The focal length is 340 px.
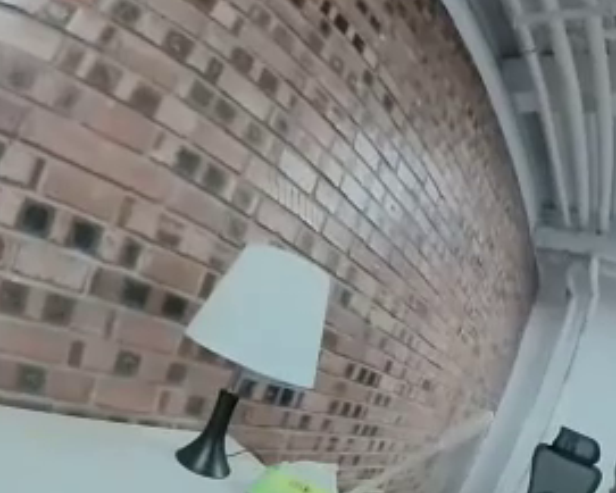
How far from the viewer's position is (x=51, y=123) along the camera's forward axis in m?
0.42

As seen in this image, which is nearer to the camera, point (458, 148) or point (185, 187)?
point (185, 187)

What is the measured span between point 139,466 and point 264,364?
0.763ft

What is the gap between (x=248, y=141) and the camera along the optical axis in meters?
0.68

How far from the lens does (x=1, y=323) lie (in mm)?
362

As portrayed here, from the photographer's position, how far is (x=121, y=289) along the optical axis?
1.639 feet

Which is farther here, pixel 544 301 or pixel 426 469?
pixel 544 301

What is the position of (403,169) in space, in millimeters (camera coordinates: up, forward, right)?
(237, 1083, 285)

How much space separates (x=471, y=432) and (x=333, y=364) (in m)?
0.61

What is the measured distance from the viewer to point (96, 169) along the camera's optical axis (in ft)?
1.55

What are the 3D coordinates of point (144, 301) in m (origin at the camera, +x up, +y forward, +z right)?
(-0.080, 0.527, -0.271)

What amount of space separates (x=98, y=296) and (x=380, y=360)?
0.89 m

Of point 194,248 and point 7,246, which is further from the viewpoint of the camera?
point 194,248

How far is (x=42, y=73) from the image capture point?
41.2 centimetres

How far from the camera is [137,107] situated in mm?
518

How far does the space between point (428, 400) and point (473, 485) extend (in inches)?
74.66

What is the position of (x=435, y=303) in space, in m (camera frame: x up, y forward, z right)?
(-0.203, 1.344, 0.504)

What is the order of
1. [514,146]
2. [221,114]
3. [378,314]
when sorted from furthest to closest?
[514,146] > [378,314] > [221,114]

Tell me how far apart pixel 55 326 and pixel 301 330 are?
37.1cm

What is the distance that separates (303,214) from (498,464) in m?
3.03

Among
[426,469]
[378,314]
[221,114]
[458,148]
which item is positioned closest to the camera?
[221,114]

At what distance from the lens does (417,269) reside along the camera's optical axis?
1199 millimetres

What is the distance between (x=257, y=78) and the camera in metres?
0.69
